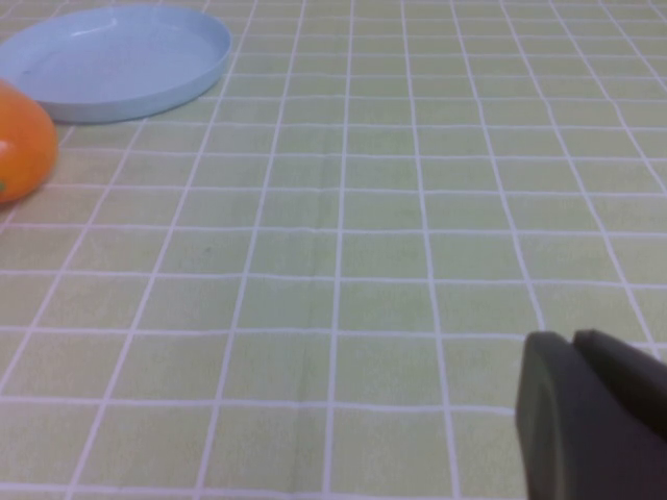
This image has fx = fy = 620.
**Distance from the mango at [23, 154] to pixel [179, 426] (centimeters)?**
17.7 cm

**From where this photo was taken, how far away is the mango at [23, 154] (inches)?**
12.9 in

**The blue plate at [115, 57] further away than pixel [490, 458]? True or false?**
true

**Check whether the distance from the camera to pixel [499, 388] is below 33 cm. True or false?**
true

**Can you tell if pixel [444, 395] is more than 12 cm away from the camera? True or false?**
true

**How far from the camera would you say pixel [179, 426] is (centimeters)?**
24.3 cm

